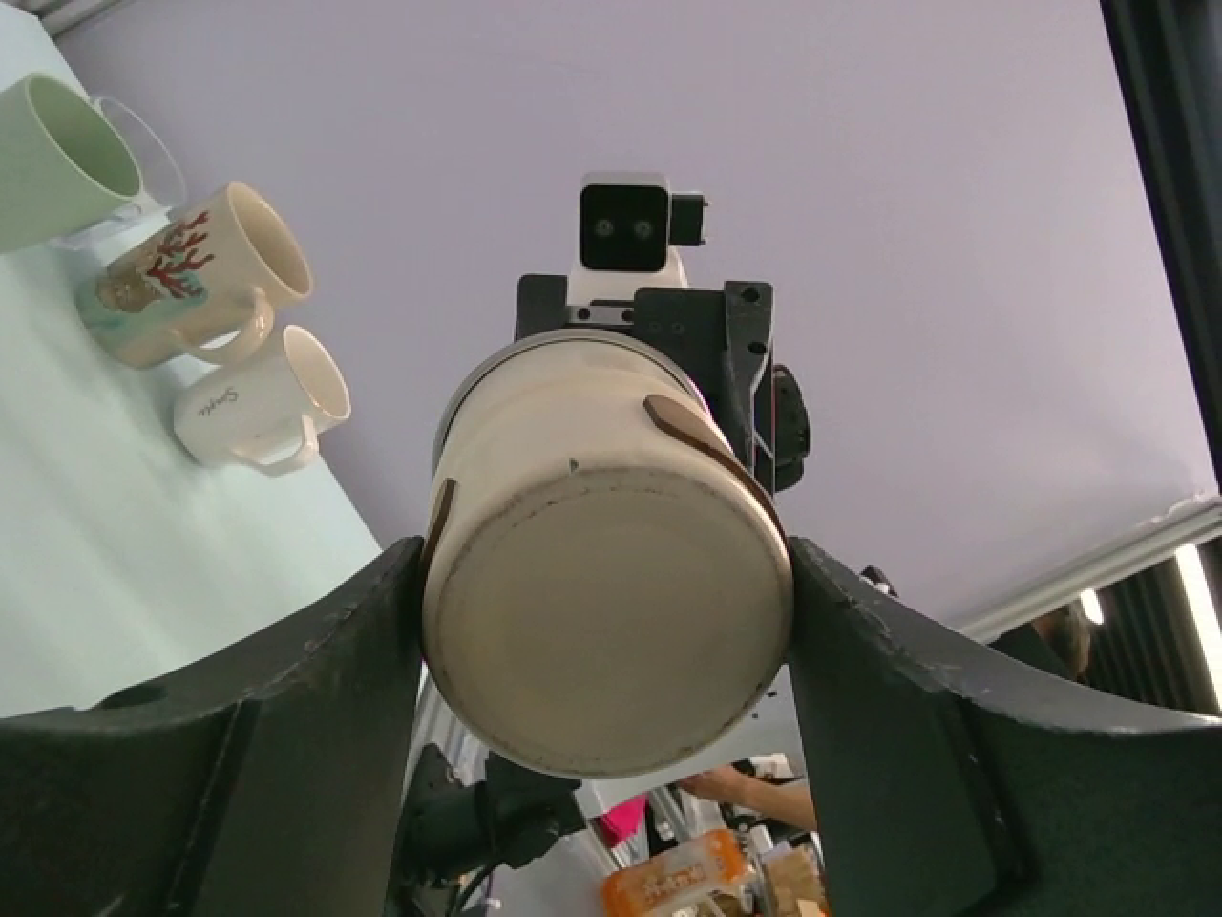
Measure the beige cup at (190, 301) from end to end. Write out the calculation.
Actual size: about 15.8 cm
Edges: (114, 356), (290, 231)
Size in pixels = sqrt((290 - 114)^2 + (356 - 231)^2) = 216 px
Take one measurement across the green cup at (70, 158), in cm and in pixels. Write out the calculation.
Actual size: about 8.7 cm
Edges: (70, 86), (70, 232)
Size in pixels = 232 - 86 = 146 px
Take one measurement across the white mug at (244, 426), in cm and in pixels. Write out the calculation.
Actual size: about 12.7 cm
Edges: (194, 457), (338, 370)
Size in pixels = sqrt((338 - 194)^2 + (457 - 370)^2) = 168 px
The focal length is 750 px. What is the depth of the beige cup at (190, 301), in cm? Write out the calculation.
Distance = focal length * actual size / size in pixels = 750 * 15.8 / 216 = 54.9 cm
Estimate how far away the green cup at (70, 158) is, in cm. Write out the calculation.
Distance = focal length * actual size / size in pixels = 750 * 8.7 / 146 = 44.7 cm
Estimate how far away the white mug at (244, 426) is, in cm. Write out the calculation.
Distance = focal length * actual size / size in pixels = 750 * 12.7 / 168 = 56.7 cm
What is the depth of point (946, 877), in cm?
7.4
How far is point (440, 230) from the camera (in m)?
0.772
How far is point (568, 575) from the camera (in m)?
0.123
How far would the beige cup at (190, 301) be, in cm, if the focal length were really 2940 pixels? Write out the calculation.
Distance = focal length * actual size / size in pixels = 2940 * 15.8 / 216 = 215.1 cm
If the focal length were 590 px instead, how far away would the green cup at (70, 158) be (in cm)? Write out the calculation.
Distance = focal length * actual size / size in pixels = 590 * 8.7 / 146 = 35.2 cm
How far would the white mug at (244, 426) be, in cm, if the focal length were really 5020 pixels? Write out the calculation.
Distance = focal length * actual size / size in pixels = 5020 * 12.7 / 168 = 379.5 cm
